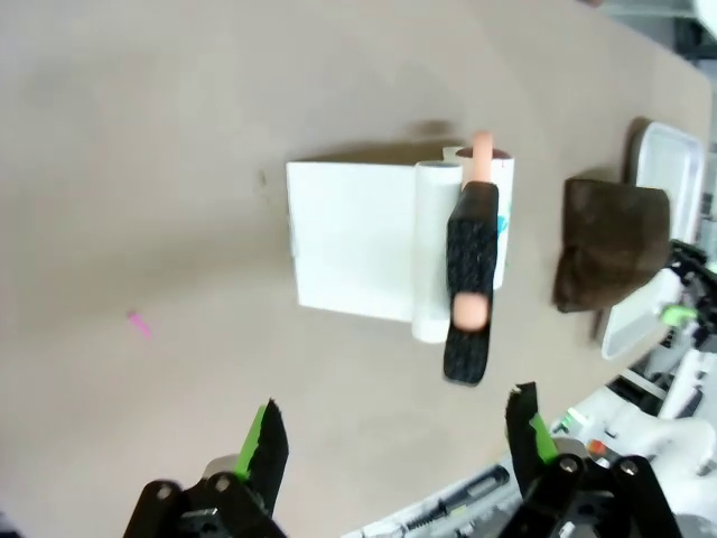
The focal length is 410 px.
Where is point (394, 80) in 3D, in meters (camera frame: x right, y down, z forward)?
(0.026, -0.137, 0.264)

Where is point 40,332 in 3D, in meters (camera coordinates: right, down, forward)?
(-0.212, 0.038, 0.211)

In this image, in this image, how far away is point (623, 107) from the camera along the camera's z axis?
1.305 ft

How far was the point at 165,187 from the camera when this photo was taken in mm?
223

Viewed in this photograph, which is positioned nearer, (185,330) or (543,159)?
(185,330)

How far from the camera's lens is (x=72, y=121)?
0.182m

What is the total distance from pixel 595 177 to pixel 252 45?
393mm

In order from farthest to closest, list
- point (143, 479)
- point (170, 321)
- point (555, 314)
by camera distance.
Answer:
point (555, 314)
point (143, 479)
point (170, 321)

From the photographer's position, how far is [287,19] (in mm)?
217

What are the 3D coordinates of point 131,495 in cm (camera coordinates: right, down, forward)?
(-20.2, 19.6, 28.4)

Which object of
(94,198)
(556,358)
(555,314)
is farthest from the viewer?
(556,358)

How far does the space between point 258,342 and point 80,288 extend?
0.134 meters

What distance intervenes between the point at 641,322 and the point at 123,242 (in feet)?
2.552

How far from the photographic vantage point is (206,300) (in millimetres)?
261

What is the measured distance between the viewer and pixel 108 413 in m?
0.252

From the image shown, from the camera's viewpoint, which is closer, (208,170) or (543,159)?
(208,170)

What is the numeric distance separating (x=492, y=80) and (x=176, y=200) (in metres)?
0.261

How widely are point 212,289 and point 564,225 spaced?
362 millimetres

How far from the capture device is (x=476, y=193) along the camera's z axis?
6.97 inches

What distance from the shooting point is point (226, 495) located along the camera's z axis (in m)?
0.096

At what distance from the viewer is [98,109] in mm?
187

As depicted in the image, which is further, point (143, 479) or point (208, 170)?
point (143, 479)

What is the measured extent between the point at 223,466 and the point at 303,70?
8.89 inches
